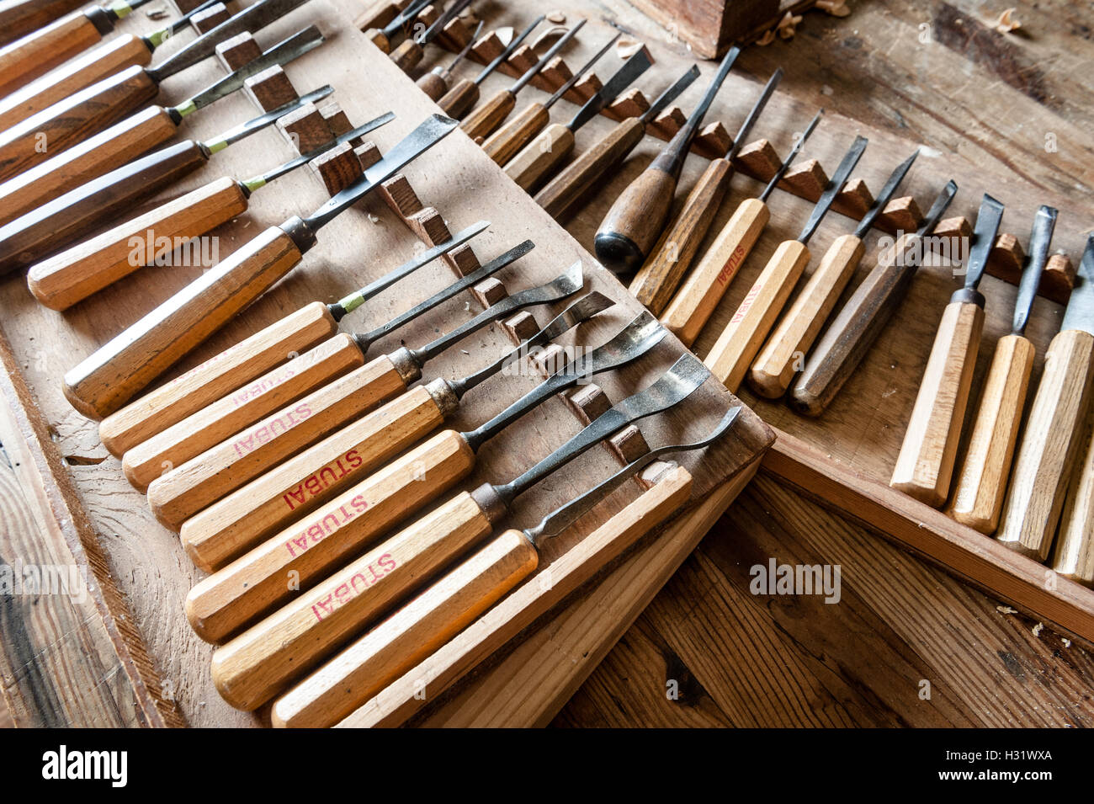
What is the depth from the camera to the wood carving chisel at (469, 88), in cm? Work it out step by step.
Edge pixels: (540, 16), (452, 118)
Actual size parallel to the image plane: about 9.8 cm
Size in pixels = sqrt((540 - 452)^2 + (118 - 16)^2) = 135 px
Focal length: about 860 px
Distance from the camera = focal length * actual size / size in pixels = 860 * 9.8 / 135 = 62.4 cm
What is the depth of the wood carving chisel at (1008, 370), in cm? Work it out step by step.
Edge pixels: (1050, 207), (969, 527)
Actual size parallel to the image plane: about 17.0 cm
Size in pixels = sqrt((1050 - 969)^2 + (527 - 207)^2) = 330 px
Distance from the camera = focal length * actual size / size in pixels = 860 * 17.0 / 330 = 44.3 cm
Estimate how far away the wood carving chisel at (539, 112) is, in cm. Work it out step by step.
Edge pixels: (480, 144), (618, 36)
Actual size parallel to the image plane: about 12.1 cm
Size in pixels = sqrt((618 - 480)^2 + (144 - 36)^2) = 175 px
Distance from the camera = focal length * actual size / size in pixels = 860 * 12.1 / 175 = 59.5 cm
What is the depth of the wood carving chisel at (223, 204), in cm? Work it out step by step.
Edge pixels: (34, 294), (394, 114)
Actual size parallel to the image plane: about 22.1 cm
Size in pixels = sqrt((394 - 34)^2 + (294 - 114)^2) = 402 px
Distance from the camera = focal length * actual size / size in pixels = 860 * 22.1 / 402 = 47.3 cm
